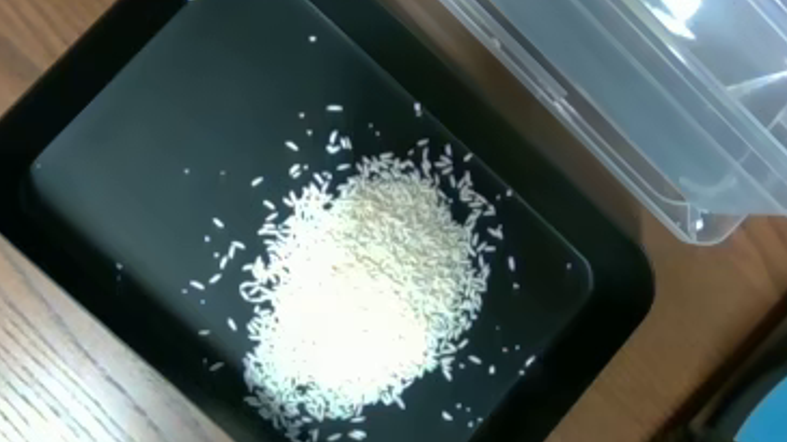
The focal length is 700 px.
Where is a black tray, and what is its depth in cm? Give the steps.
Position in the image: (244, 42)
Endpoints: (93, 29), (542, 436)
Span in pixels = √((542 − 93)² + (436 − 29)²) = 606 px
Real span ≈ 28.7 cm
Distance = focal length × real span ÷ span in pixels = 700 × 28.7 ÷ 606 = 33.2 cm
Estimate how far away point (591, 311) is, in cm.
35.8
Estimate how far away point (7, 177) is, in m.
0.329
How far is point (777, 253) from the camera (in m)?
0.374
